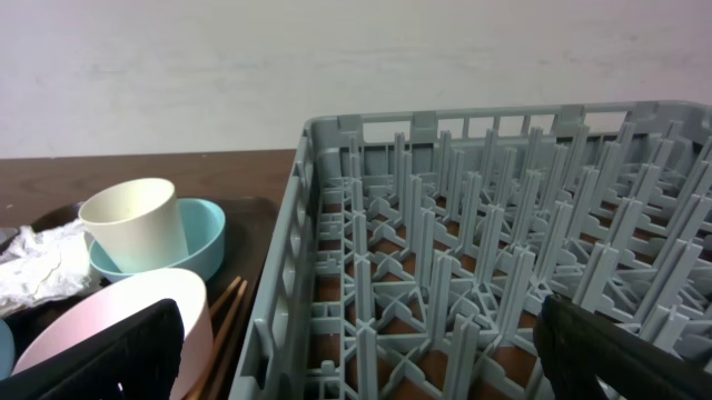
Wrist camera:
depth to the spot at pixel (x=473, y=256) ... 13.4 inches.
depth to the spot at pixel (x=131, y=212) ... 12.9 inches.
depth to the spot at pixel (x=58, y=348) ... 9.5 inches.
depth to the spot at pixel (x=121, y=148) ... 24.3 inches.
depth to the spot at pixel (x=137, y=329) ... 3.1 inches.
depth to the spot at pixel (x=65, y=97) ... 22.7 inches.
